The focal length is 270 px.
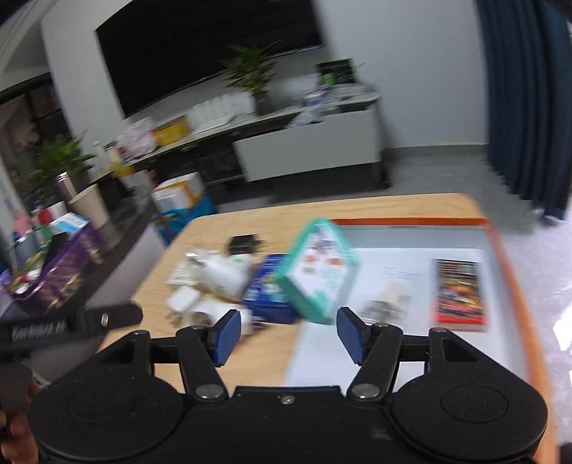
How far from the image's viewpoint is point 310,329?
277 mm

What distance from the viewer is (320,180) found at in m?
1.406

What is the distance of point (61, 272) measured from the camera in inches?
14.67

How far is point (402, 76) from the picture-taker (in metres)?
1.105

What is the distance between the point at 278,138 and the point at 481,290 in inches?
38.55

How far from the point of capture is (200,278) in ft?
1.129

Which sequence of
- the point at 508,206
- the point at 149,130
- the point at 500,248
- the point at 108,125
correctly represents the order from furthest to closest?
the point at 108,125 > the point at 149,130 > the point at 508,206 > the point at 500,248

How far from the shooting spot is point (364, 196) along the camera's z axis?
1193 millimetres

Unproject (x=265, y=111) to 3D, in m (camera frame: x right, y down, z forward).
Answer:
(-0.109, -0.678, 1.180)

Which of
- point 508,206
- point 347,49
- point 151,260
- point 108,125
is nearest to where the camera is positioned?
point 151,260

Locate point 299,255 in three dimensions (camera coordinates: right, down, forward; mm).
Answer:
(12, 6, 264)

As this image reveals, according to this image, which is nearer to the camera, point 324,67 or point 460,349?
point 460,349

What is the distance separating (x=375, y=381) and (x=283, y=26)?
1483 millimetres

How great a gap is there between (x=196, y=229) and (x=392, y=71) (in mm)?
1305

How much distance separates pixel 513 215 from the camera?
81.4cm

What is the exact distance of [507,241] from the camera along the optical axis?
2.405ft

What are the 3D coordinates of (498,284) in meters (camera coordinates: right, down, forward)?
(0.226, 0.037, 0.218)

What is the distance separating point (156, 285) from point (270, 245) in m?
0.209

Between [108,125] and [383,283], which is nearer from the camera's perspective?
[383,283]

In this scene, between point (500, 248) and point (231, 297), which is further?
point (231, 297)

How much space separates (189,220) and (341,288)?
104.8 centimetres

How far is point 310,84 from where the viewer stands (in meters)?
1.251

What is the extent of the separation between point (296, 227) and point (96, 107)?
6.740 feet
